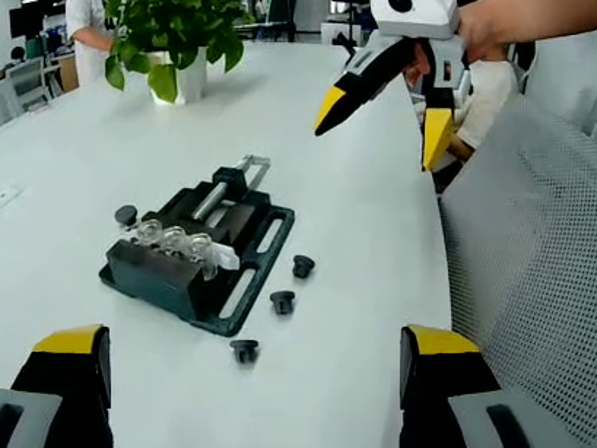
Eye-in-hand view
Measured from the camera, the spot at [177, 63] is twenty-one inches away.
The camera sees the spot at [85, 67] at a depth of forty-three inches.
Looking through the camera, the spot at [337, 224] is about twelve inches away.
